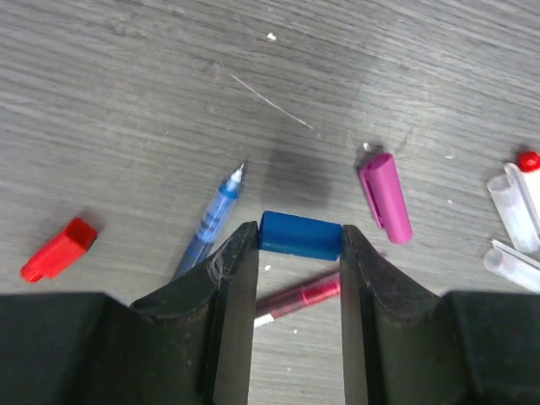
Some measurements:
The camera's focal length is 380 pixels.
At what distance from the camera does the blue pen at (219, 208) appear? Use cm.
~15.3 centimetres
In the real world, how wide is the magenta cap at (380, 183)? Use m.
~0.014 metres
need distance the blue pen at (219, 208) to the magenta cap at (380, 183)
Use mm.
~65 millimetres
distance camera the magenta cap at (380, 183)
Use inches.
~5.9 inches
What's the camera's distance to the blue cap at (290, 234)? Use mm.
~136 millimetres
